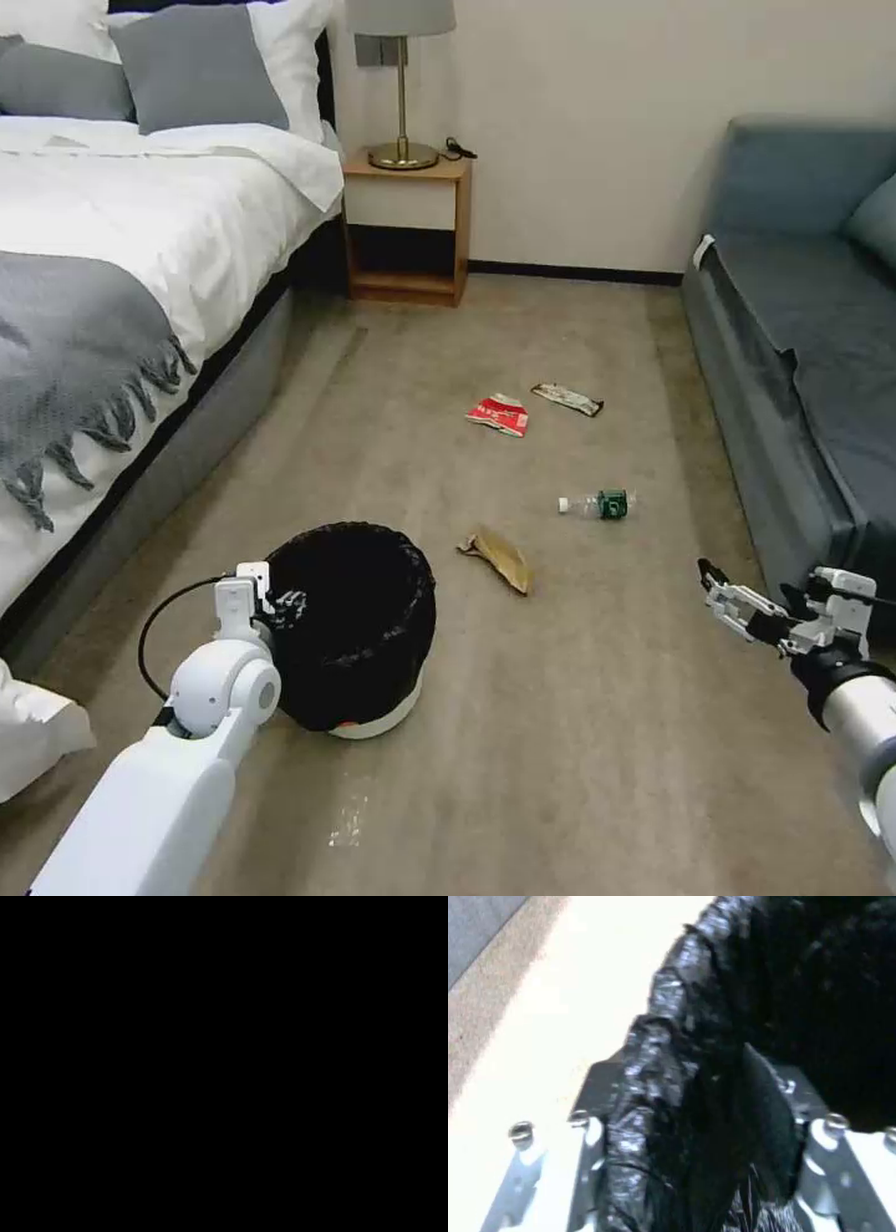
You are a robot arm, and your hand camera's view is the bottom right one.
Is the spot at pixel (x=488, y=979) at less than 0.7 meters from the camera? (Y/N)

Y

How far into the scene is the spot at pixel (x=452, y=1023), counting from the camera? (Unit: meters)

Approx. 0.392 meters

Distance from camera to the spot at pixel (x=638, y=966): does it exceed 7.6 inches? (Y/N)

Y

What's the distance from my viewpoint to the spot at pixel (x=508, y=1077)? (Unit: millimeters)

Approx. 362 millimeters

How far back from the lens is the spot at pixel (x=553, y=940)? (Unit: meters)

Approx. 0.444 meters

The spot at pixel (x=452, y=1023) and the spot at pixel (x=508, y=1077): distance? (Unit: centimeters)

Approx. 12.0 centimeters

